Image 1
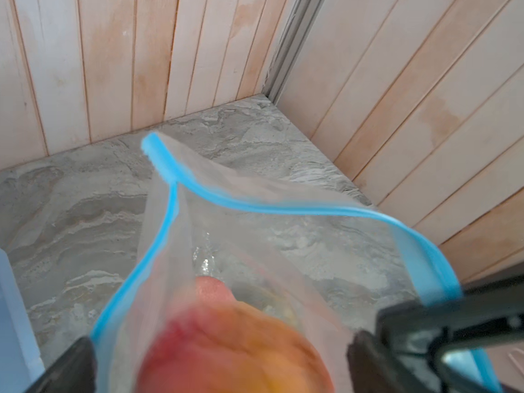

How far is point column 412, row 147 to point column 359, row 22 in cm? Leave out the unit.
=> 22.0
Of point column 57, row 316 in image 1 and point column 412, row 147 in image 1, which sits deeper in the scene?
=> point column 412, row 147 in image 1
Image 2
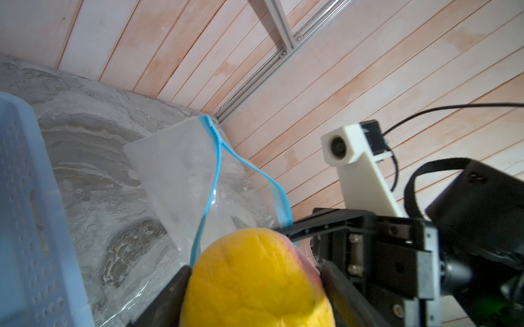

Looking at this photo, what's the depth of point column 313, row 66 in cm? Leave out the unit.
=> 60.7
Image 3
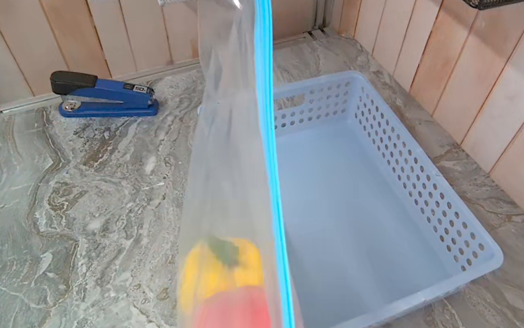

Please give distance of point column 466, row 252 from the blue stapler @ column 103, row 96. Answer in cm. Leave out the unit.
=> 56.8
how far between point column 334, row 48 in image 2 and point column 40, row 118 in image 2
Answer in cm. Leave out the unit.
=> 70.4
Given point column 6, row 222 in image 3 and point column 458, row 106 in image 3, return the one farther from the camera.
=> point column 458, row 106 in image 3
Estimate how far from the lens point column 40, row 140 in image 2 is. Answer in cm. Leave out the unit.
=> 18.9
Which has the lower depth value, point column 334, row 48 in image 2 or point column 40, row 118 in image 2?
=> point column 40, row 118 in image 2
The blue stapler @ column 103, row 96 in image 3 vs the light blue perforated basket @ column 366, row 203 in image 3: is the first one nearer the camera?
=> No.
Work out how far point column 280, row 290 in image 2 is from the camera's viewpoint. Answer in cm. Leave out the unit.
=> 7.2
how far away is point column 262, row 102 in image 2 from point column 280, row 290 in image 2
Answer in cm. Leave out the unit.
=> 66.4
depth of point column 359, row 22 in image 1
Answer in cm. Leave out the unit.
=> 52.8
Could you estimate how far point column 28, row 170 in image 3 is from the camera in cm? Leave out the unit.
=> 59.4
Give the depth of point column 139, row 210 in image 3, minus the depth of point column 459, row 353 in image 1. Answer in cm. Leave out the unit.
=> 44.3
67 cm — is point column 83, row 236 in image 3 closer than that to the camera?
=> Yes.
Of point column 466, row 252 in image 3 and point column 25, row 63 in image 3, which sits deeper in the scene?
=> point column 25, row 63 in image 3
